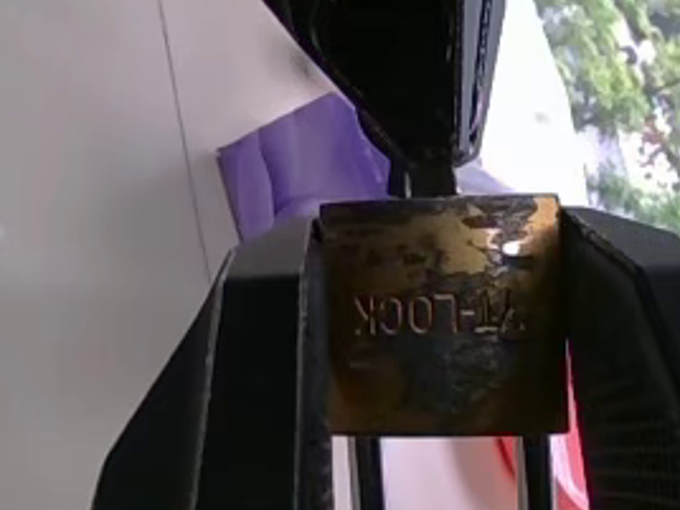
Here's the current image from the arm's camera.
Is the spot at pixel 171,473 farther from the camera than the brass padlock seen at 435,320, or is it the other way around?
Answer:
the brass padlock seen at 435,320
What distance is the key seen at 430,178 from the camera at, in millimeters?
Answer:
I'd say 108 millimeters.
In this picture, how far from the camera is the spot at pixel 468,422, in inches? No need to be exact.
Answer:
About 4 inches from the camera.
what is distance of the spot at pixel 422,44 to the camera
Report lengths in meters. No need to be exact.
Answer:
It's 0.10 meters away.
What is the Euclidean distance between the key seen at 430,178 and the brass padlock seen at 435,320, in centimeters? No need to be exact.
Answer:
The distance is about 2 centimeters.
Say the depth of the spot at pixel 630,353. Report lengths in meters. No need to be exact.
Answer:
It's 0.08 meters away.
